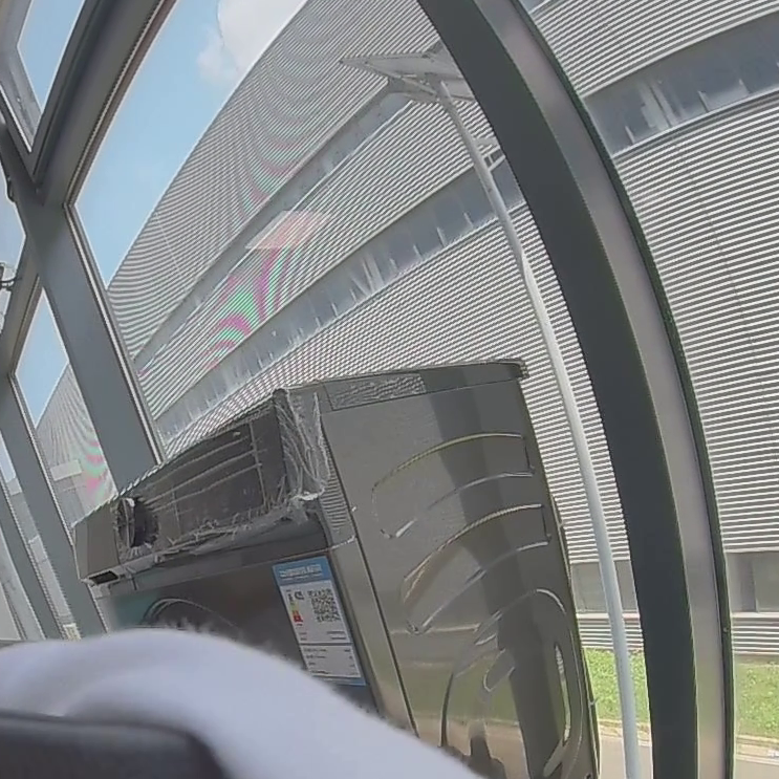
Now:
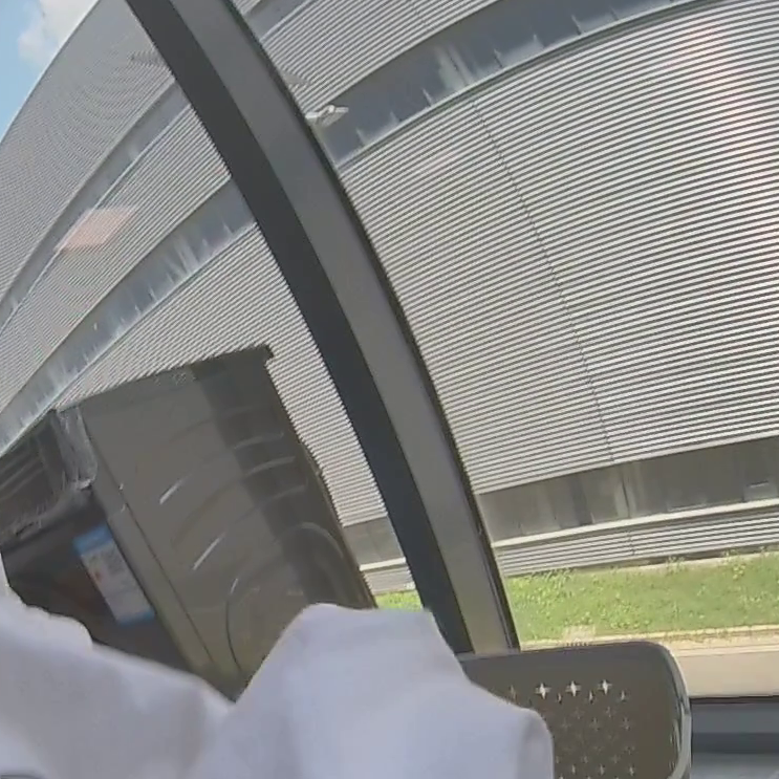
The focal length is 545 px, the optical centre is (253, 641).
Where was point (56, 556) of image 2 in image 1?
[245, 577]
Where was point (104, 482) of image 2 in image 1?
[334, 500]
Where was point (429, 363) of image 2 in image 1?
[704, 418]
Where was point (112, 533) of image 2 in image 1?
[332, 567]
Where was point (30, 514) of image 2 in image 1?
[223, 522]
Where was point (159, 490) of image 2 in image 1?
[395, 521]
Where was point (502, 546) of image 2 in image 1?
[745, 651]
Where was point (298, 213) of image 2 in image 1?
[581, 212]
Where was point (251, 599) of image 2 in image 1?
[472, 674]
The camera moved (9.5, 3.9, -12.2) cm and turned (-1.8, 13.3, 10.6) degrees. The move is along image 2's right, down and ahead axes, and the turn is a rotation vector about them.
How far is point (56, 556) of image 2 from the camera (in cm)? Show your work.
Match in image 1: (245, 577)
Lens distortion: too large to triangulate
Estimated depth ~ 61.2 cm
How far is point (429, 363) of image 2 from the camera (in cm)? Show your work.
Match in image 1: (704, 418)
Lens distortion: too large to triangulate
Estimated depth ~ 73.1 cm
